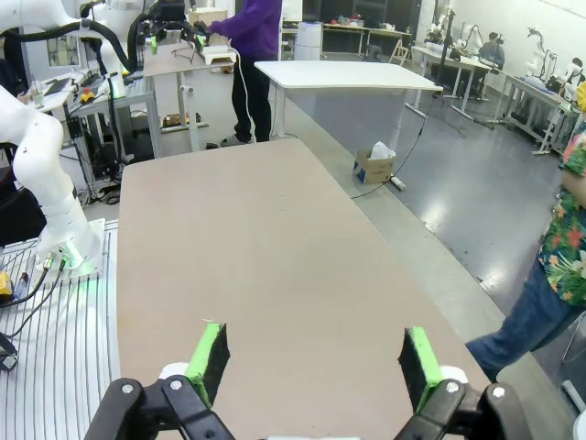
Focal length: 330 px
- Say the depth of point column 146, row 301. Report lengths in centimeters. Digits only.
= 57.8
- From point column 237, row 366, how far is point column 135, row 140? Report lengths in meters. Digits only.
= 2.635
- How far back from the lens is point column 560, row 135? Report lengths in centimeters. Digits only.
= 351.3
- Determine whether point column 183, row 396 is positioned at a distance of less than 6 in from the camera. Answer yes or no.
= Yes.
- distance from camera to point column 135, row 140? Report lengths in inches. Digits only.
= 100.7
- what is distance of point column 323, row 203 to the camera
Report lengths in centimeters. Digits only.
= 83.7
